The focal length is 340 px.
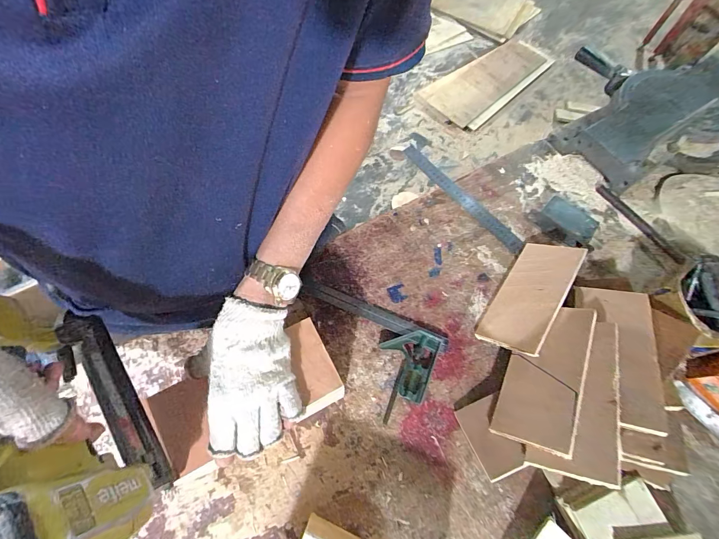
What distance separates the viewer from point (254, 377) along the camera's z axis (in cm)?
31.7

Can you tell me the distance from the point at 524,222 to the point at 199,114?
0.561 m

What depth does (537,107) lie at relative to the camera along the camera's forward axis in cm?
177.6

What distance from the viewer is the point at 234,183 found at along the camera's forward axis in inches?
10.32

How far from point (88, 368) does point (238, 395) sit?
14.1 centimetres

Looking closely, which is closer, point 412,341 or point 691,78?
point 412,341

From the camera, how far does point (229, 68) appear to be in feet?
0.636

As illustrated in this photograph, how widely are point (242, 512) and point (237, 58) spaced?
0.468m

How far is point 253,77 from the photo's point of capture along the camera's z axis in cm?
20.6

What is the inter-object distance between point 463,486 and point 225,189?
43.7cm

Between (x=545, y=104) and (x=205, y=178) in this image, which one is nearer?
(x=205, y=178)

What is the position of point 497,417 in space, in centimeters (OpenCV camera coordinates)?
(17.4, 18.6, 42.9)

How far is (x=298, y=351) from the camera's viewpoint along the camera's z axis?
1.245 ft

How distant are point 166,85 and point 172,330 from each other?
34.9cm

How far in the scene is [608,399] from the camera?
1.245 feet

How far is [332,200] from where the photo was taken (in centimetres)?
35.8

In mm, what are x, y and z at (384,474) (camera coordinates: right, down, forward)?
(31, 258, 428)

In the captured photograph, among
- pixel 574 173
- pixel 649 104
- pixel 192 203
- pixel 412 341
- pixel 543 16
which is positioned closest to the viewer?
pixel 192 203

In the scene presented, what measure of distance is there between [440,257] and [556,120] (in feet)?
5.206

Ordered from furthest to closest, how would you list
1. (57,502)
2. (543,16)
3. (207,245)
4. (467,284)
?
(543,16)
(467,284)
(207,245)
(57,502)

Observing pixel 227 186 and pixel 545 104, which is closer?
pixel 227 186

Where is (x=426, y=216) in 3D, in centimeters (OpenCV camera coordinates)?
(12.0, -9.4, 60.5)

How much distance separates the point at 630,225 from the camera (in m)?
0.600
